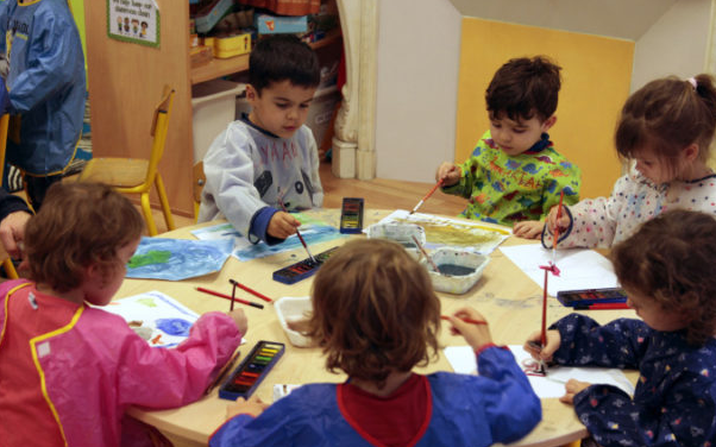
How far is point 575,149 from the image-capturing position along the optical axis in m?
4.09

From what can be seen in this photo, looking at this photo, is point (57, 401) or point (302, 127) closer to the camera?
point (57, 401)

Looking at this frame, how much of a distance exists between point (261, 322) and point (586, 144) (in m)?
2.60

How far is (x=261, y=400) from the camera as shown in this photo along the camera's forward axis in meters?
1.51

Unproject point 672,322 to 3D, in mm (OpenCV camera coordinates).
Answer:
(512, 162, 1497)

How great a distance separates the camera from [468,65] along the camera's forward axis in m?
4.32

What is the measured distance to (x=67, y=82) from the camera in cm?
338

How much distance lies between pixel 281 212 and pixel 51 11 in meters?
1.78

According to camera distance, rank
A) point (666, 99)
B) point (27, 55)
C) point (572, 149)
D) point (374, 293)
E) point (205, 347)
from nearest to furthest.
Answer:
point (374, 293)
point (205, 347)
point (666, 99)
point (27, 55)
point (572, 149)

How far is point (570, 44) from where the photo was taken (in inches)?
158

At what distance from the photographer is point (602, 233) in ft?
7.59

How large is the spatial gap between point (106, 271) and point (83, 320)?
87 millimetres

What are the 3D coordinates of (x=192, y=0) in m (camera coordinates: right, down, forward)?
(-0.72, -0.97, 3.91)

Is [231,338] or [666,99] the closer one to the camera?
[231,338]

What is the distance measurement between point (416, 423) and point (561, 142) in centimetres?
301

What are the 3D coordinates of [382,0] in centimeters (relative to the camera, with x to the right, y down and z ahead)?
(12, -108, 442)

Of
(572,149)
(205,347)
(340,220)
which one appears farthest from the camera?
(572,149)

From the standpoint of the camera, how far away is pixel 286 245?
221cm

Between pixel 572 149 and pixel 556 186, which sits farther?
pixel 572 149

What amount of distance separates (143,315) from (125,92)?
2424 millimetres

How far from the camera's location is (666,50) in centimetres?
377

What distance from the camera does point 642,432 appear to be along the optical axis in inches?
57.6

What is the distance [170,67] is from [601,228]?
219 cm
